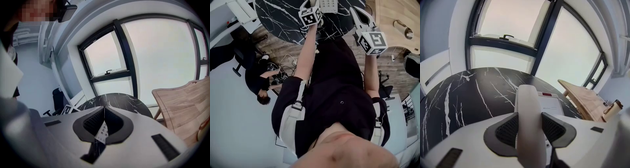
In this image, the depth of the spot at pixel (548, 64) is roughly 85.3 centimetres.
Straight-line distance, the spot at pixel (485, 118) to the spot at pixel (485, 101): 6.4 centimetres.
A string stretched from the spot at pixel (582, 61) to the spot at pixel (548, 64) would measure 82.3 centimetres.
